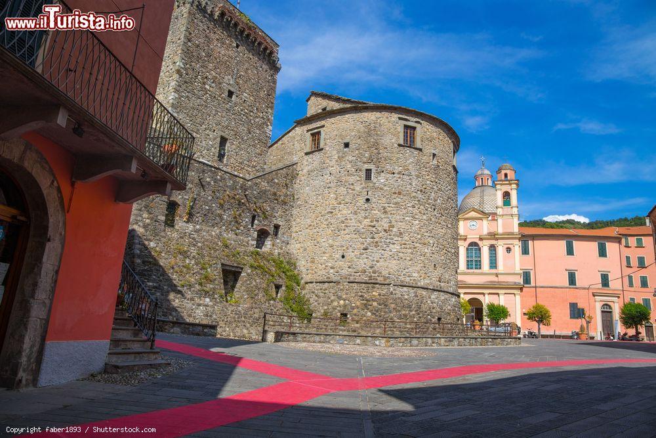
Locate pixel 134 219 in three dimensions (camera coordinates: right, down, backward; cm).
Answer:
(-775, 0, -1611)

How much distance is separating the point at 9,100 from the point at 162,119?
372 centimetres

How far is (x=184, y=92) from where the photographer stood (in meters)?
21.5

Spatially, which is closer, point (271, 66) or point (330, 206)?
point (330, 206)

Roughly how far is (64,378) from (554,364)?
12.4m

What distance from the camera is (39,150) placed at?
5.37 meters

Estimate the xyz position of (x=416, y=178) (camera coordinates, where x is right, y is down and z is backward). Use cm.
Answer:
(488, -220, -2205)

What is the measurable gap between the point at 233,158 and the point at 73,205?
18241mm

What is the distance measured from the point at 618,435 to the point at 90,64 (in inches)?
331

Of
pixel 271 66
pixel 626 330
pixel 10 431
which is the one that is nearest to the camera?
pixel 10 431

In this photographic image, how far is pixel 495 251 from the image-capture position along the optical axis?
1752 inches

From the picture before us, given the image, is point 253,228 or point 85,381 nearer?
point 85,381

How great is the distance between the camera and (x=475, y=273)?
4391cm

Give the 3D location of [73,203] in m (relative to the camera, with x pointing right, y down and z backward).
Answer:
(-3.84, -0.23, -6.06)

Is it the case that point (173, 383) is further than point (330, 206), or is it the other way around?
point (330, 206)

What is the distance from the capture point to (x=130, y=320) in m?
8.66

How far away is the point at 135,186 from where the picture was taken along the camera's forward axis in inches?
275

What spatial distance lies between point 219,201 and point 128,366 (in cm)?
1301

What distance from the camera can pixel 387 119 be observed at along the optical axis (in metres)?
22.6

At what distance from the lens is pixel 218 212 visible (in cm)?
1909

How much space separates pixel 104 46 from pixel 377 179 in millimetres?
17429

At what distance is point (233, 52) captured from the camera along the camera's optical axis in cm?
2445

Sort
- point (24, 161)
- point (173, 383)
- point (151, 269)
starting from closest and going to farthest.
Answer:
point (24, 161) < point (173, 383) < point (151, 269)
